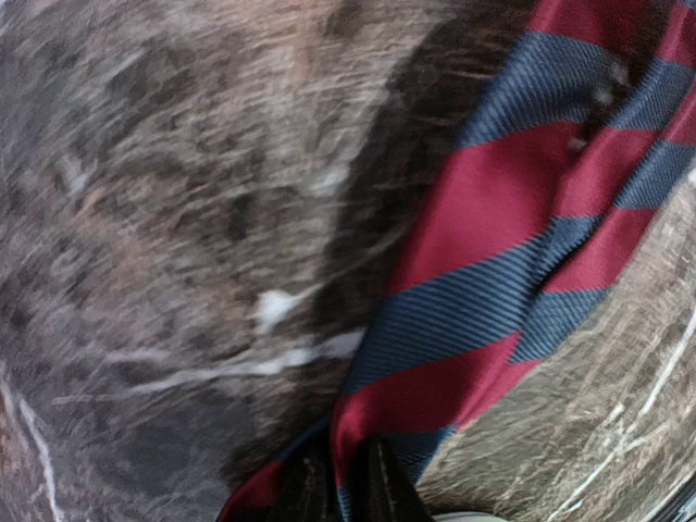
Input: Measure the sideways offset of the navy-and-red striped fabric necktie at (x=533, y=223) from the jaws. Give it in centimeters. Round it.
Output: 4 cm to the right.
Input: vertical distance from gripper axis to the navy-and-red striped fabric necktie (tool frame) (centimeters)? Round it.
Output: 6 cm up.
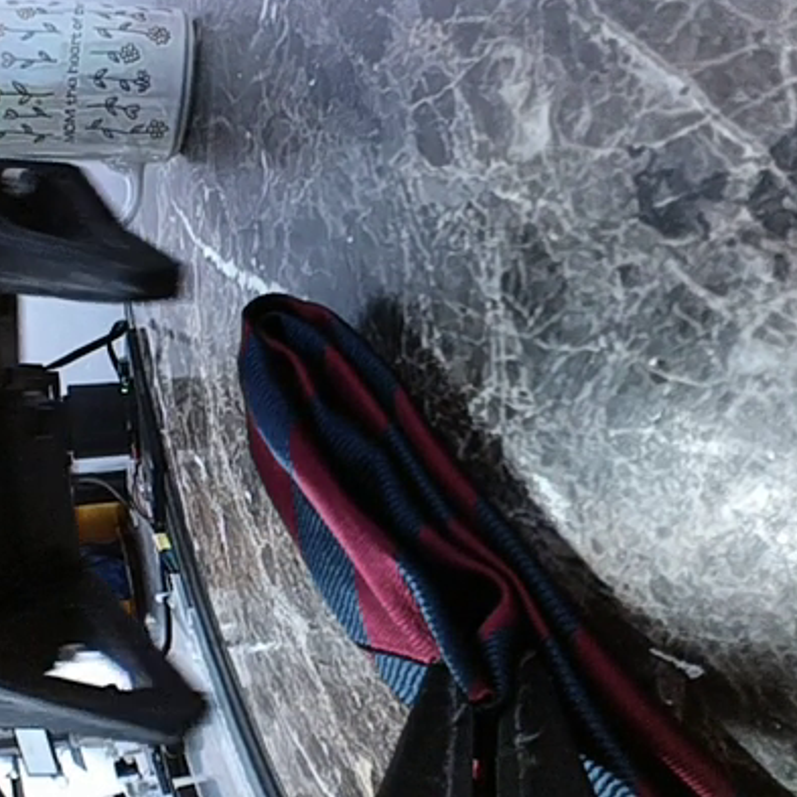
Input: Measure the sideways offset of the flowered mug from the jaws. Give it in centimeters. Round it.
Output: 20 cm to the left.
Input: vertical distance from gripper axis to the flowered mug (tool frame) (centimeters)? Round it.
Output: 8 cm up.
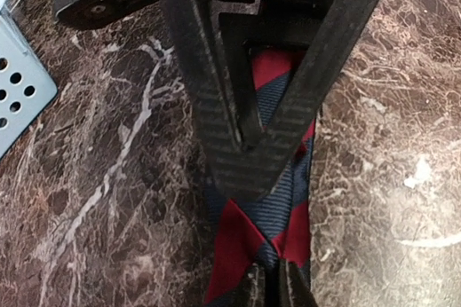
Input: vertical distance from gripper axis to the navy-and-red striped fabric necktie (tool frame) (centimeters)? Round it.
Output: 1 cm up.
